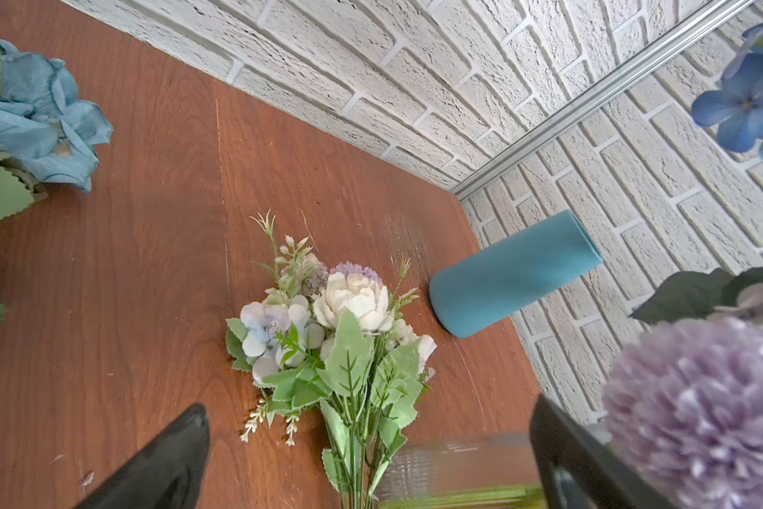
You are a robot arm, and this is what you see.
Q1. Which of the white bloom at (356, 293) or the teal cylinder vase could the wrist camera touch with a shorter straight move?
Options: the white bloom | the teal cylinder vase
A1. the white bloom

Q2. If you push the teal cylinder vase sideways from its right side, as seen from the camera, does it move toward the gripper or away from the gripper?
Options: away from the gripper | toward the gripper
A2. toward the gripper

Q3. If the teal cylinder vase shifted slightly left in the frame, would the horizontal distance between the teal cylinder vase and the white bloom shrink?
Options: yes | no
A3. yes

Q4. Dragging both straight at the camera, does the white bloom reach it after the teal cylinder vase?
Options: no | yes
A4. no

